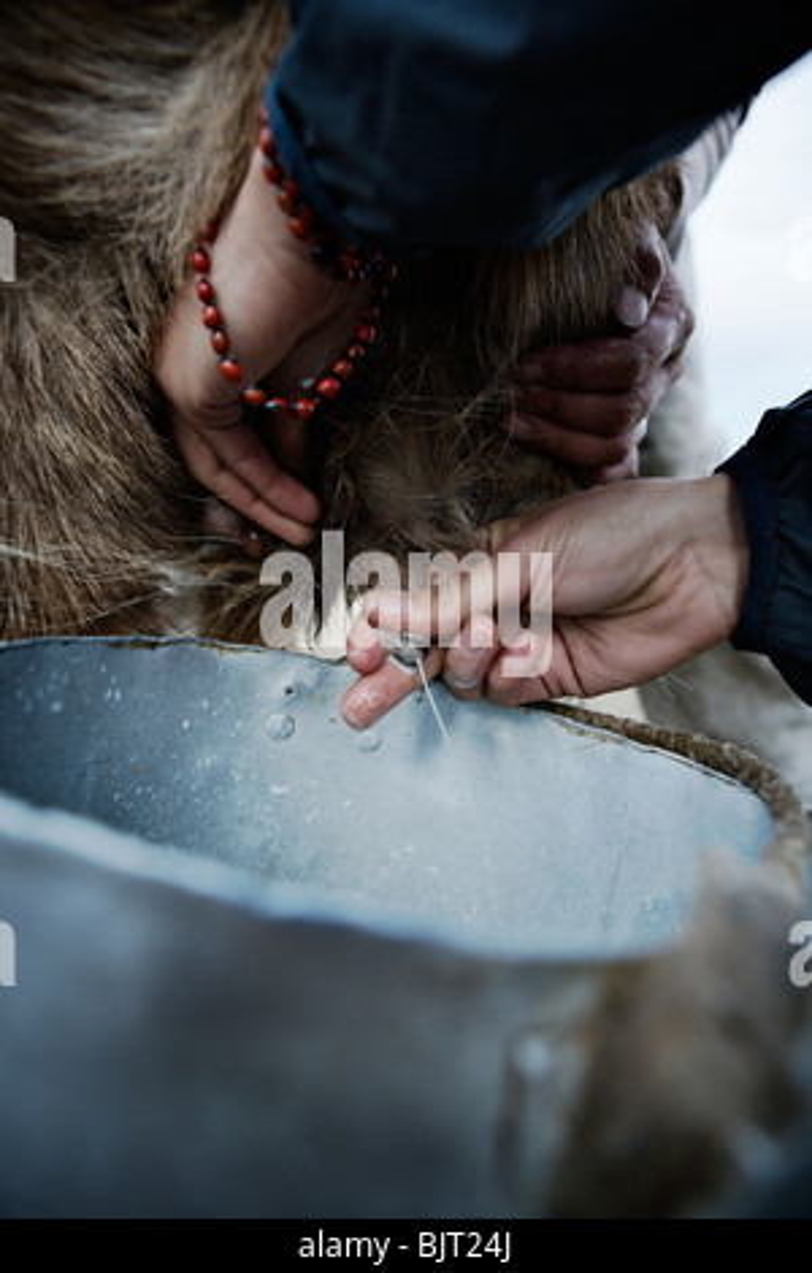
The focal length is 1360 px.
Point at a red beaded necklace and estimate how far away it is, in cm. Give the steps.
Location: (326, 258)
Endpoints: (266, 112), (301, 418)
Span in the image = √((301 - 266)² + (418 - 112)²) = 308 px
Real span ≈ 12.5 cm
Distance from the camera = focal length · real span / span in the image = 1360 · 12.5 / 308 = 55.2 cm
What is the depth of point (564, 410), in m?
0.688
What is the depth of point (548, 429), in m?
0.696
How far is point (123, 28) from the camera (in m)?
0.574
